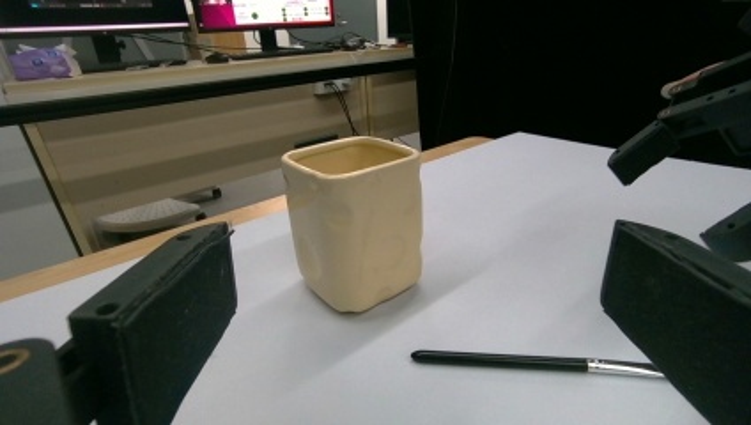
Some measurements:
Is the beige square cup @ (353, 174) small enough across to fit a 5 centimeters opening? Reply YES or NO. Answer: NO.
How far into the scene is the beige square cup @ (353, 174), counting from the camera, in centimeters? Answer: It's roughly 23 centimeters from the lens.
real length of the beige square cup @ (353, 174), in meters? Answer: close to 0.13 meters
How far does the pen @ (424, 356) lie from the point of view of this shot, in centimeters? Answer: The pen @ (424, 356) sits about 24 centimeters away.
